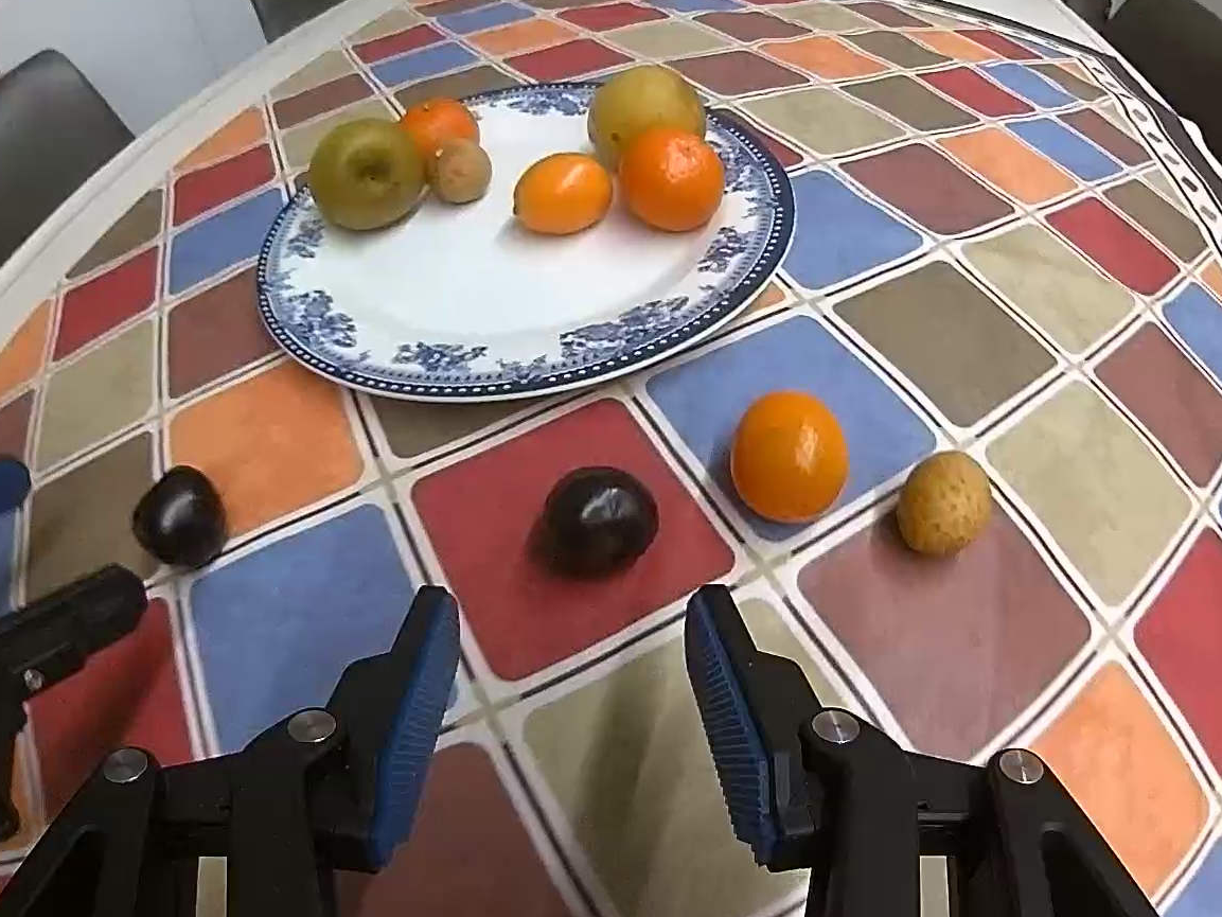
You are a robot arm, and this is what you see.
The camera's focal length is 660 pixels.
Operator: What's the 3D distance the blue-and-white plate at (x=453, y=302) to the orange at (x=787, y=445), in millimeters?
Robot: 130 millimeters
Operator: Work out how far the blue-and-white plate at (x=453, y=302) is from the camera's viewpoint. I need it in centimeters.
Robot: 22.6 centimeters
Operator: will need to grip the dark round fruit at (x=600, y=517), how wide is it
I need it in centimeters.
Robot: 2.7 centimeters
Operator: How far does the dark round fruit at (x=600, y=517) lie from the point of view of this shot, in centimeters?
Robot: 14.7 centimeters
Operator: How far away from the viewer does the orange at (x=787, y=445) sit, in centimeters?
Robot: 14.9 centimeters
